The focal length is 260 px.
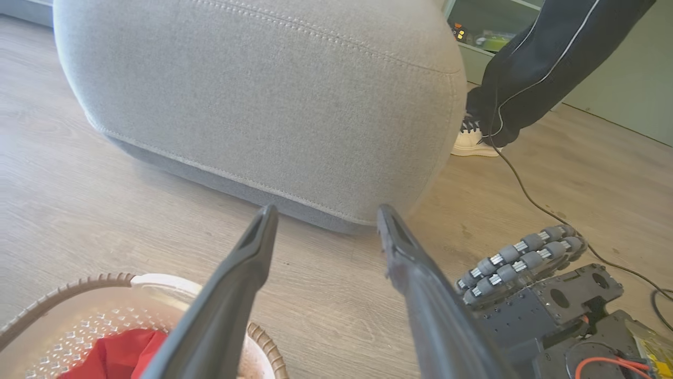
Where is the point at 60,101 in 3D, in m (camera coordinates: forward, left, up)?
(0.599, 0.672, 0.196)

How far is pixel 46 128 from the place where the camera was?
52.6 cm

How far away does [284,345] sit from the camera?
350mm

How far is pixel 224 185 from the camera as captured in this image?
425 millimetres

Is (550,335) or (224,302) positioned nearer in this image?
(224,302)

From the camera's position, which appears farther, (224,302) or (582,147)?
(582,147)

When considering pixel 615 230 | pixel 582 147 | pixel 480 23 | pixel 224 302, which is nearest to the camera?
pixel 224 302

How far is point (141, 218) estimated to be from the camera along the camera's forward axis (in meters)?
0.43

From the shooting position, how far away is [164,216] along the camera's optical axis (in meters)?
0.45

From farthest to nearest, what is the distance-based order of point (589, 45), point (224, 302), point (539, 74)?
point (539, 74) → point (589, 45) → point (224, 302)

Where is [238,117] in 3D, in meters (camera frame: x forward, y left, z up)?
(0.318, 0.119, 0.080)

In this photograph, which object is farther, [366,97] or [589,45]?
[589,45]

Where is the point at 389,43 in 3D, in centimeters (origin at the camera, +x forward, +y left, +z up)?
(26.9, -5.7, 14.5)

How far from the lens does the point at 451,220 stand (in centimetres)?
61.9

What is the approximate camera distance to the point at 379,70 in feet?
0.87

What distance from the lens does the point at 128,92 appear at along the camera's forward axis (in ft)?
1.11

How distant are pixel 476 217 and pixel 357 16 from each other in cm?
56.6

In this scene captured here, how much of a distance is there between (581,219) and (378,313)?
762mm

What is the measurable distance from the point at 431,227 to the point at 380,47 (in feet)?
1.43

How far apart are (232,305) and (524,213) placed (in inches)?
33.58

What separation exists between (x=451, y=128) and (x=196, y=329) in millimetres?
317

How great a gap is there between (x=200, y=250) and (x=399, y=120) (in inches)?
14.47

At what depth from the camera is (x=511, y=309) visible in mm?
330
